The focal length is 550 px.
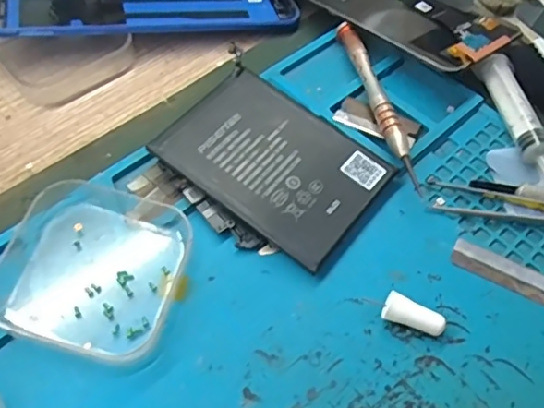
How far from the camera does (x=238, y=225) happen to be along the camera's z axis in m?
0.23

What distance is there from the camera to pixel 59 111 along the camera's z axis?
27.5 centimetres

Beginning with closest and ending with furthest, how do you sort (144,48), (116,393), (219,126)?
1. (116,393)
2. (219,126)
3. (144,48)

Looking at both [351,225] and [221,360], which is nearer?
[221,360]

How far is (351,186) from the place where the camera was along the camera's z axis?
23.6cm

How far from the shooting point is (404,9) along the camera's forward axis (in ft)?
0.98

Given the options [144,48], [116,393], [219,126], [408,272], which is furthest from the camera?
[144,48]

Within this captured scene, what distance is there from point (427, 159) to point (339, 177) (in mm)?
49

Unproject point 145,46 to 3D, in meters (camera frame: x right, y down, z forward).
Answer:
(-0.069, -0.086, 0.303)

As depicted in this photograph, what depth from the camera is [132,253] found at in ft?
0.72

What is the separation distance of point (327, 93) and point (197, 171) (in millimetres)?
88

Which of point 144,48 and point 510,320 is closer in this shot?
point 510,320

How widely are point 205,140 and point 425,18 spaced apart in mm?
143

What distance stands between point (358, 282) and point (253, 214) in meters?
0.05

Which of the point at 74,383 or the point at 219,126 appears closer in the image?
the point at 74,383

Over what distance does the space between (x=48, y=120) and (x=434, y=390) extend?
21.3 centimetres

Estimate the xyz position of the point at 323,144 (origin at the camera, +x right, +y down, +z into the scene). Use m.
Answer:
(0.023, -0.027, 0.245)

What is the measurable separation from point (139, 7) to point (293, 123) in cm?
12.0

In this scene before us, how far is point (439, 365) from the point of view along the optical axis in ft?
0.66

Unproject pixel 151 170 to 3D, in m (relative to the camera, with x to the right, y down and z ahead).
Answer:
(-0.054, -0.015, 0.249)

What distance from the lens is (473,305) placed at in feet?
0.70

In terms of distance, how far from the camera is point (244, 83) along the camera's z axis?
25.8 centimetres

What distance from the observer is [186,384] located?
0.20 metres
